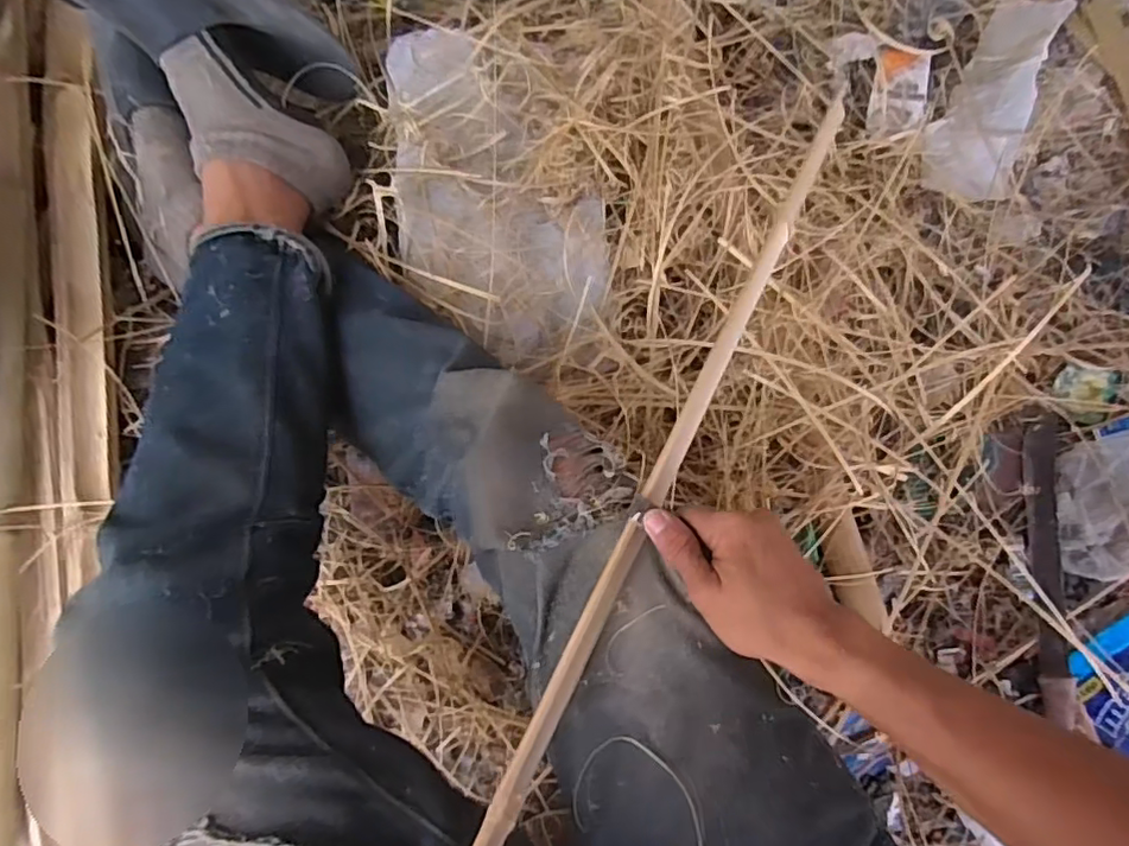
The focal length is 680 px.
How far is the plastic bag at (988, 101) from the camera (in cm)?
80.9
